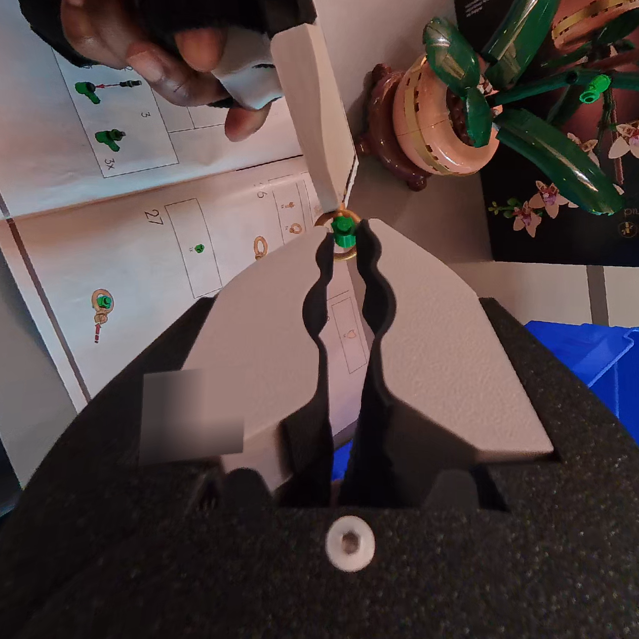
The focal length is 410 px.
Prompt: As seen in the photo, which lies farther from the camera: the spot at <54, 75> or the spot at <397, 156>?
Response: the spot at <397, 156>

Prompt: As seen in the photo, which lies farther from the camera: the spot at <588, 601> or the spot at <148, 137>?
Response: the spot at <148, 137>

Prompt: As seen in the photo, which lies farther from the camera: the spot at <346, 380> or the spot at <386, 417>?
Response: the spot at <346, 380>

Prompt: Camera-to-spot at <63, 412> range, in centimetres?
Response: 21.8 cm

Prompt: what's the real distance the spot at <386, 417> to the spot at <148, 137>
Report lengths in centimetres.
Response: 20.5 cm

